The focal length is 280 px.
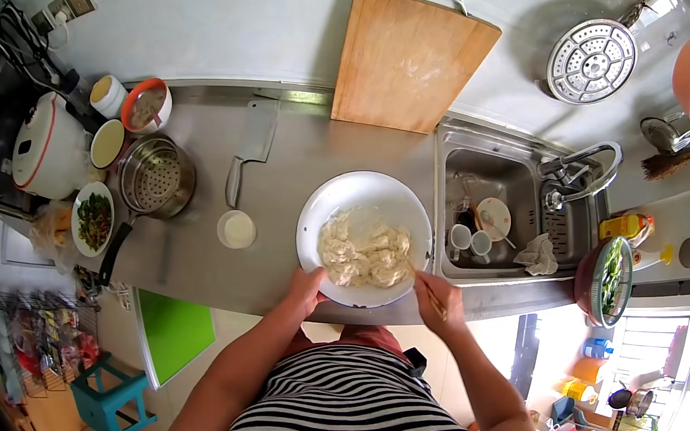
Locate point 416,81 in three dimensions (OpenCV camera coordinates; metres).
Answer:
(0.143, -0.271, 0.496)

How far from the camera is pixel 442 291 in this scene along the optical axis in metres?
0.410

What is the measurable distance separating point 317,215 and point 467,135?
477 millimetres

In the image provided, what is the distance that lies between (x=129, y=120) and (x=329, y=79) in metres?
0.532

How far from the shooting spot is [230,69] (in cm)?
54.1

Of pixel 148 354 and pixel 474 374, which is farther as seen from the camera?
pixel 148 354

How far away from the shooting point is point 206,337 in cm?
102.8

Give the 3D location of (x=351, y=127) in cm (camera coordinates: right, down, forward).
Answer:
(1.6, -22.5, 67.9)

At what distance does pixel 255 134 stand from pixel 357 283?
41.1 cm

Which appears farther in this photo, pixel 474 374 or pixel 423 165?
pixel 423 165

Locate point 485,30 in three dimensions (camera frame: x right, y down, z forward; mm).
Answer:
(236, -314, 342)

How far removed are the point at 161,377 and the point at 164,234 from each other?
1.967 feet

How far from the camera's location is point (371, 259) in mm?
566

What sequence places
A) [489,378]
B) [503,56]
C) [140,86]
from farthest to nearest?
[140,86] → [503,56] → [489,378]

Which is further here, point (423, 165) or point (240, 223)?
point (423, 165)

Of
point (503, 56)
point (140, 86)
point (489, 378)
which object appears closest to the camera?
point (489, 378)

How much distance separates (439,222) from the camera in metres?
0.642

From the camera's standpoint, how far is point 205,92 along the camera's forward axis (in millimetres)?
704

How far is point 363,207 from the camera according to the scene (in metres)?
0.607

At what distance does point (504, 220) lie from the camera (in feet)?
2.741

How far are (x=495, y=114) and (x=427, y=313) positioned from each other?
22.15 inches

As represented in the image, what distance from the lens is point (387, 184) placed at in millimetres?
581

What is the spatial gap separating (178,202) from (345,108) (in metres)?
0.435
